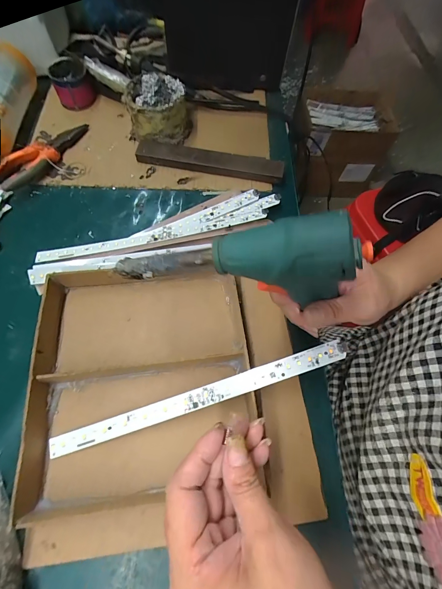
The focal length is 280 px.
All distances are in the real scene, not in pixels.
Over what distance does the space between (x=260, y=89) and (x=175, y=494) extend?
0.548 m

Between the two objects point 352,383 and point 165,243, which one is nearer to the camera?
point 352,383

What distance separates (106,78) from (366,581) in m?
0.683

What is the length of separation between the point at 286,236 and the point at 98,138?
1.291ft

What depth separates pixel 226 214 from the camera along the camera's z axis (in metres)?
0.374

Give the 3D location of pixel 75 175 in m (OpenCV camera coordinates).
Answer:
(-0.205, -0.168, 0.402)

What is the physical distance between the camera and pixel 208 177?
0.405 metres

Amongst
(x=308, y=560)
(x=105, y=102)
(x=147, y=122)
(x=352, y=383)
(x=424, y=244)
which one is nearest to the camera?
(x=308, y=560)

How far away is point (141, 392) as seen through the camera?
0.287 meters

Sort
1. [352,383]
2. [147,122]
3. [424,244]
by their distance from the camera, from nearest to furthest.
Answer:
[352,383] < [424,244] < [147,122]

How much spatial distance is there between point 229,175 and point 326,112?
1020 millimetres

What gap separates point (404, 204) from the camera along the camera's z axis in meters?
0.705

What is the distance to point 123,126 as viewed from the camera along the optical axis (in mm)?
438

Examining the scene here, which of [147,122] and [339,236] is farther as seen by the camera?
[147,122]

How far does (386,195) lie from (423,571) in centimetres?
72.7

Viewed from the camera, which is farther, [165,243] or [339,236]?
[165,243]

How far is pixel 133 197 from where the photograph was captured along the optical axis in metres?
0.391

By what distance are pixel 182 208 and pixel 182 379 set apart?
0.749 ft

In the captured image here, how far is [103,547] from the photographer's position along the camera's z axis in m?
0.237

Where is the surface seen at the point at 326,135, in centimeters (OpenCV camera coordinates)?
(38.8, -58.5, 104.5)

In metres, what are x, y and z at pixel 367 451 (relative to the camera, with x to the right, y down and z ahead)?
(0.118, 0.126, 0.229)

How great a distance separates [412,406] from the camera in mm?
210

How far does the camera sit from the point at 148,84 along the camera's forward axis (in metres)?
0.375
